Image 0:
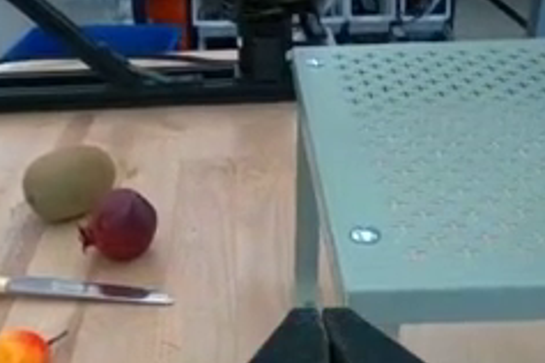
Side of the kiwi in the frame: left.
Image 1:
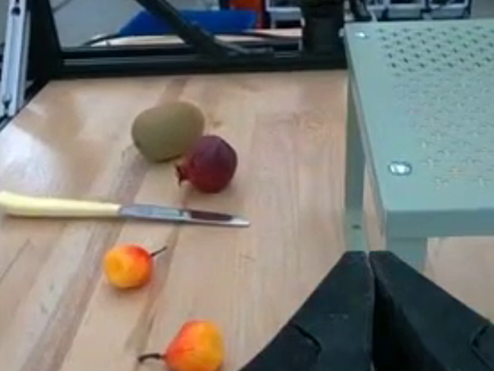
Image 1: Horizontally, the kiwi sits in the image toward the left.
